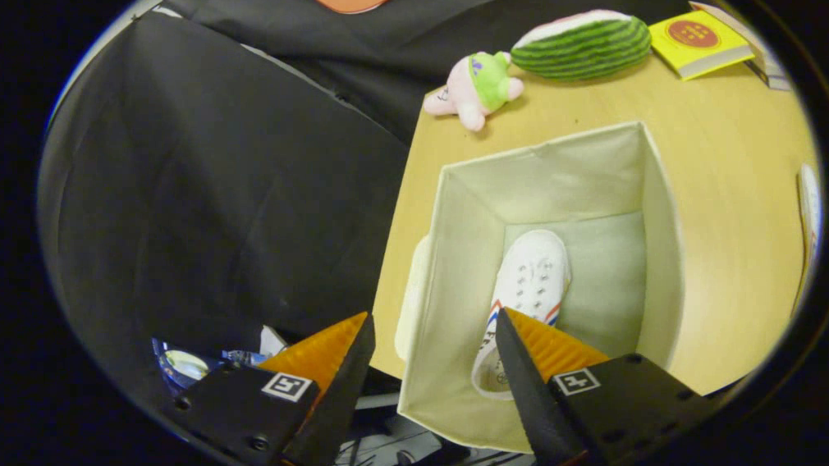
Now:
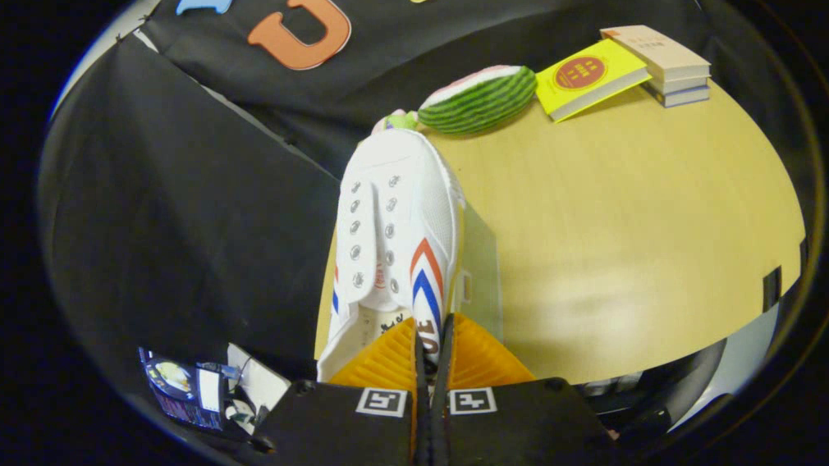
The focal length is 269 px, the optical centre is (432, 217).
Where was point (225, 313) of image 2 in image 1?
[261, 294]
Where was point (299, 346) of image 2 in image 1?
hidden
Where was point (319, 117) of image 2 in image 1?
[379, 66]
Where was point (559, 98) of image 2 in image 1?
[683, 54]
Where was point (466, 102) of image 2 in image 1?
[584, 40]
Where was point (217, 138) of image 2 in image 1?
[255, 93]
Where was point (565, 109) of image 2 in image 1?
[692, 67]
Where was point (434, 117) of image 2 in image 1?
[539, 55]
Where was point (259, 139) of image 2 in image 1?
[306, 94]
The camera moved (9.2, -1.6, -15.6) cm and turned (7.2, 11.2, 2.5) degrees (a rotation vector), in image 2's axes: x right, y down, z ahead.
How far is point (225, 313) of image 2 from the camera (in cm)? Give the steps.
In image 1: (261, 294)
Lens distortion: too large to triangulate
Depth by eye: about 71.8 cm
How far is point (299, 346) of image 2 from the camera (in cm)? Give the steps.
In image 1: hidden, so can't triangulate
Depth by eye: about 92.3 cm
